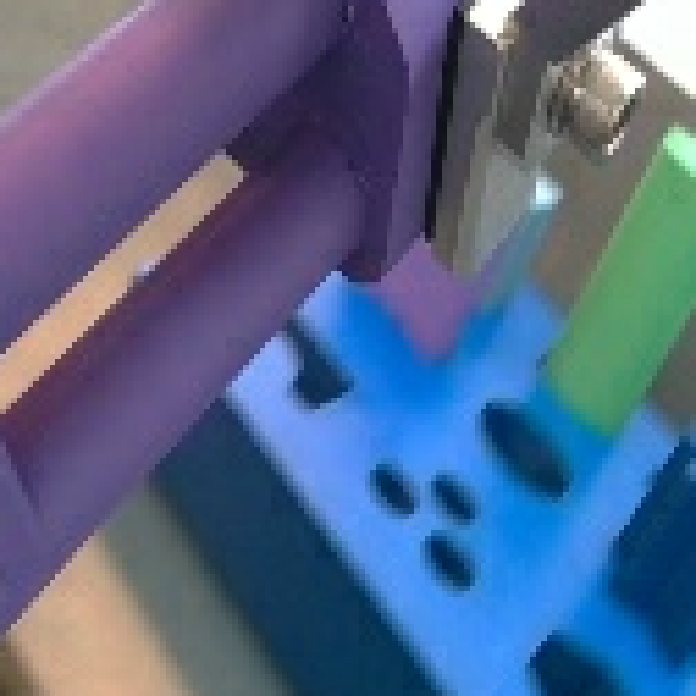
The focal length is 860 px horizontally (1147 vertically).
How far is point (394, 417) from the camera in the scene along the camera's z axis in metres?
0.336

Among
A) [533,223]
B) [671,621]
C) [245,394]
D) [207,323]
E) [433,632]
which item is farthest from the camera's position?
[533,223]

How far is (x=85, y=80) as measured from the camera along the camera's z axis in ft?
0.313

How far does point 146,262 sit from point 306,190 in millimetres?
302

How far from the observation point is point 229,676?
29.2cm

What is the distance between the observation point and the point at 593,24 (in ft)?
0.362

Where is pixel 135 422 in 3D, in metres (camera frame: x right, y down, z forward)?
(-0.027, 0.007, 0.111)

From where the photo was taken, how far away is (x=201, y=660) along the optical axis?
0.290 metres

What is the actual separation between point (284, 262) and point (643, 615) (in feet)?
0.826

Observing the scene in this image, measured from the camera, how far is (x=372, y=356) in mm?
356

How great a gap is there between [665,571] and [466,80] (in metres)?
0.243

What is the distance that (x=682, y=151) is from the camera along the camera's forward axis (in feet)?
1.236

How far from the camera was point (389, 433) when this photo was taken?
32.8 centimetres

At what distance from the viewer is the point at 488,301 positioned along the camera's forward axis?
16.96 inches

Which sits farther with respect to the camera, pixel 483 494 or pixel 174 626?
pixel 483 494

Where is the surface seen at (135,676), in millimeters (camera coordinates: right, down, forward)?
(-67, 77, 274)

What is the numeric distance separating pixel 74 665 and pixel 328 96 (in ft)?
0.621

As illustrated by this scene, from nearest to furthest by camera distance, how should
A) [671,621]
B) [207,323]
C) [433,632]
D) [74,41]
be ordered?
[207,323] → [433,632] → [671,621] → [74,41]

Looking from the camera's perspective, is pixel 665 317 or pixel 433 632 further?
pixel 665 317

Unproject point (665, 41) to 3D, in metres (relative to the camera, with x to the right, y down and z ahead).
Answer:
(0.217, -0.158, 0.590)

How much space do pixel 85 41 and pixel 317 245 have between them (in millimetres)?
370
